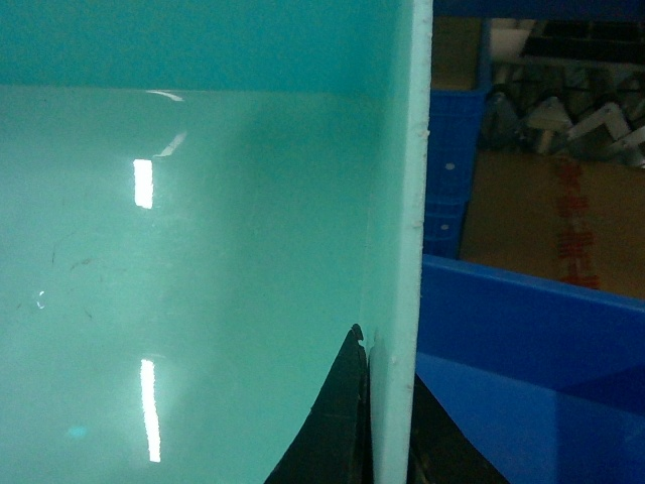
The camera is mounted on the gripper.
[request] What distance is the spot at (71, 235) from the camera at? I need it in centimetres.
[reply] Depth: 18.3 centimetres.
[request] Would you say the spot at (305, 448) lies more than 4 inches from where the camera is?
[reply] nope
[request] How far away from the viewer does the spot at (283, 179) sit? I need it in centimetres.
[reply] 17.7 centimetres or so.
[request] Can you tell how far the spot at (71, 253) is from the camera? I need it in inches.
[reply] Around 7.1 inches.
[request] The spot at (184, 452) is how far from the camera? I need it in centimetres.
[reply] The camera is 15.5 centimetres from the spot at (184, 452).
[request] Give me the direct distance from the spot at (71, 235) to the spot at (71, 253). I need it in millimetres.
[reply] It's about 9 millimetres.
